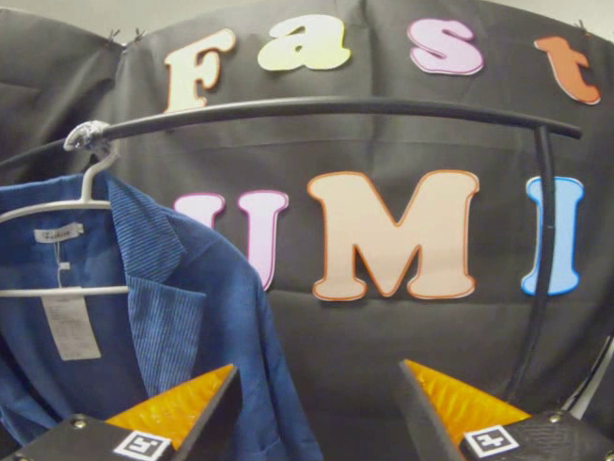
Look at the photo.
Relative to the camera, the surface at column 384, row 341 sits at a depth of 616 millimeters.
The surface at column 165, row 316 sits 257 millimeters from the camera.
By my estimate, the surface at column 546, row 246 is 238 millimeters from the camera.
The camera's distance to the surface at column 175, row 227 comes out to 283 millimeters.
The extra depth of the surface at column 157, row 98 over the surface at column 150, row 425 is 706 millimeters.
